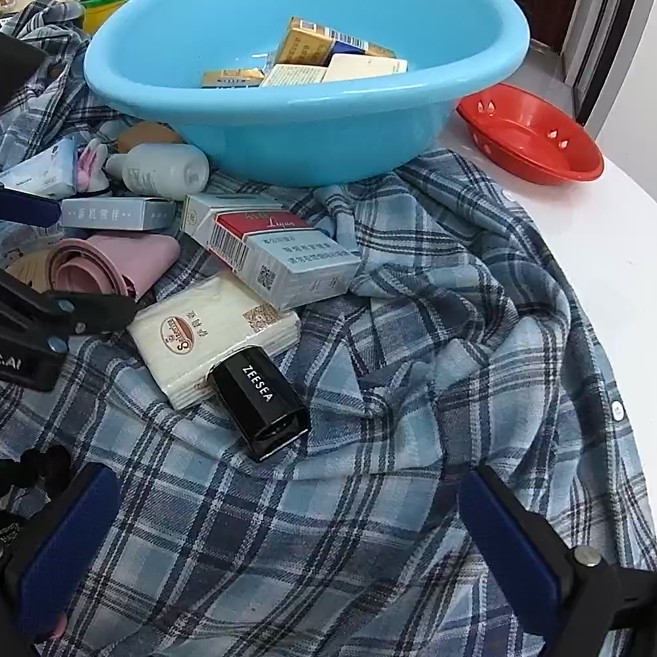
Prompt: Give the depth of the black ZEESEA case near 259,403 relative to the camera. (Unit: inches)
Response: 7 inches

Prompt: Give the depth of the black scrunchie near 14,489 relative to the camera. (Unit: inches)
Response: 7 inches

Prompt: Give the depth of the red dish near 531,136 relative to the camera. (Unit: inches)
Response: 12 inches

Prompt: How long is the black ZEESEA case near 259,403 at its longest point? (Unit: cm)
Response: 5 centimeters

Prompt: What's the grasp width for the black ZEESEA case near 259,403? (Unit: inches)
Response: 1 inch

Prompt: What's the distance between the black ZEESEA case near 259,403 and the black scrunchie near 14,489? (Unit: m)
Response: 0.15 meters

